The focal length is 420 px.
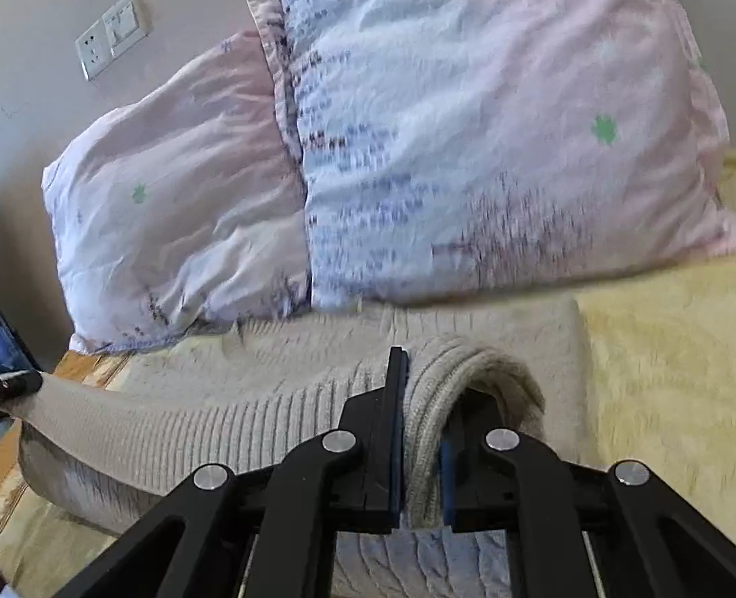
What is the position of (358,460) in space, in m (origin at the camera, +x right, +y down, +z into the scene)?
(-0.003, 0.032, 0.080)

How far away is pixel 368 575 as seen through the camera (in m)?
0.126

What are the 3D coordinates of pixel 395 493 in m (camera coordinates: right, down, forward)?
(0.004, 0.036, 0.072)

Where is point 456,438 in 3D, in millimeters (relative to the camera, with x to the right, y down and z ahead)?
(18, 30, 83)

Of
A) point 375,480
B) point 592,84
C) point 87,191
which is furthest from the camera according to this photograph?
point 87,191

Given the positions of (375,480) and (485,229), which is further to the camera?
(485,229)

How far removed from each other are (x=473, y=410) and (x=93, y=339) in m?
0.704

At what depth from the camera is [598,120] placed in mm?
270

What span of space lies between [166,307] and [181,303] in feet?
0.107

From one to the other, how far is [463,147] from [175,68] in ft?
1.447

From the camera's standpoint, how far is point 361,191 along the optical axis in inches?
14.64

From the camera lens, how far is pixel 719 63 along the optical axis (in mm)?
323

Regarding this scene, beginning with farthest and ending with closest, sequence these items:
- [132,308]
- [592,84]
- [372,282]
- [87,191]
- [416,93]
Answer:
1. [132,308]
2. [87,191]
3. [372,282]
4. [416,93]
5. [592,84]

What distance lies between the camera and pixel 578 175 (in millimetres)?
286

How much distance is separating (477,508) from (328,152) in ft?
1.235

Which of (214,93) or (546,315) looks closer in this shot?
(546,315)

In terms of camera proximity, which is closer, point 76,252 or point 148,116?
point 148,116

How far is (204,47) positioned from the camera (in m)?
0.457

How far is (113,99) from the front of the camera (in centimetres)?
52.9

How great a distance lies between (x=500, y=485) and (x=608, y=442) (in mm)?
185

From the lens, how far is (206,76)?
0.402 m

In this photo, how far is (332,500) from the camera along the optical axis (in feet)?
0.236

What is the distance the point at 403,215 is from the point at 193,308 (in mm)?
301
